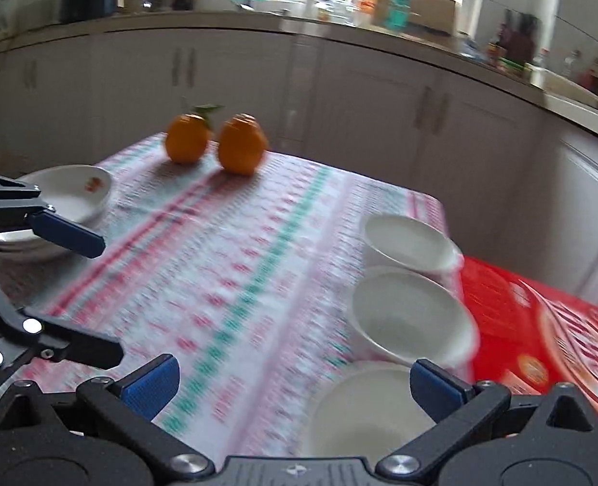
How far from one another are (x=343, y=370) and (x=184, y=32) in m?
1.21

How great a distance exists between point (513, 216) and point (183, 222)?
1122mm

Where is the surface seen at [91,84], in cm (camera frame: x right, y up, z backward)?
(-83.6, 67.0, -118.5)

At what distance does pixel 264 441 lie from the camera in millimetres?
210

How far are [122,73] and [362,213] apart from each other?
117.0cm

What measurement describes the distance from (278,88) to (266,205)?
2.546 feet

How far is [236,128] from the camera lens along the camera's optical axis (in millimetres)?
518

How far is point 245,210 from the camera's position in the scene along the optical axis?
46.8cm

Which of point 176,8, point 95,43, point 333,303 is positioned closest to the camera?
point 333,303

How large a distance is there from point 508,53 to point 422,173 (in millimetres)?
735

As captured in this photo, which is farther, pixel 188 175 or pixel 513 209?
pixel 513 209

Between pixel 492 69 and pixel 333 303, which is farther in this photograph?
pixel 492 69

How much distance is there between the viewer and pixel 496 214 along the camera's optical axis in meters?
1.16

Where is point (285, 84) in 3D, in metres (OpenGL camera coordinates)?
(-0.042, 0.524, -1.100)

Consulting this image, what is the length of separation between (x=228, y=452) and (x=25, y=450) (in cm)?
18.1

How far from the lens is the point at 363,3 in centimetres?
128.0

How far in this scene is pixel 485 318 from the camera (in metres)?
0.37

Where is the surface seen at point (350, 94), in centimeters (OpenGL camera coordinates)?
(16.5, 47.9, -107.9)

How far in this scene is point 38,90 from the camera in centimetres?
122.7

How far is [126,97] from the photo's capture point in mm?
1205

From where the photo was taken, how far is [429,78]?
39.03 inches

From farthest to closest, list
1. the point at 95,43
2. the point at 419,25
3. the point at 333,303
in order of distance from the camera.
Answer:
1. the point at 419,25
2. the point at 95,43
3. the point at 333,303
